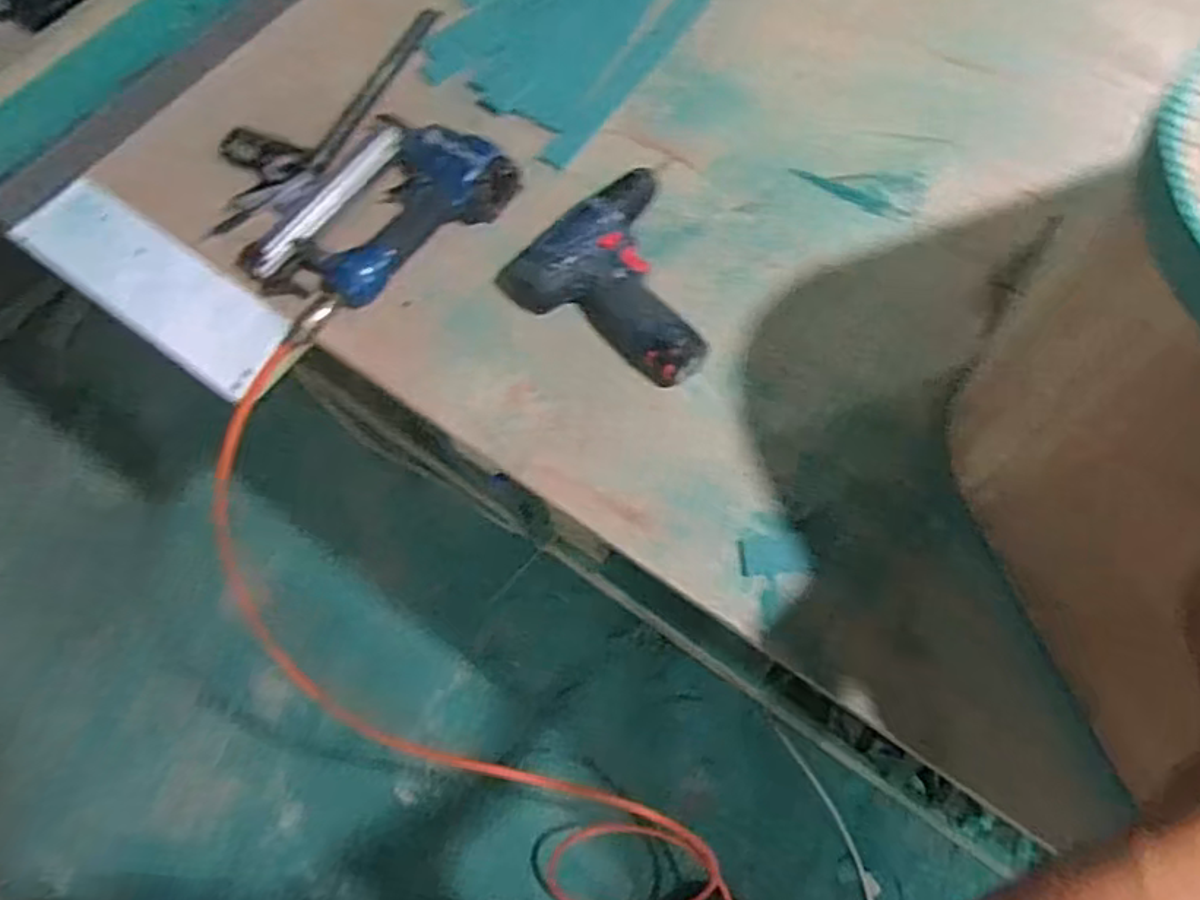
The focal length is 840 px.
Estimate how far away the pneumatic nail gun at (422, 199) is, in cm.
78.7
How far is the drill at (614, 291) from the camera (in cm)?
76.2
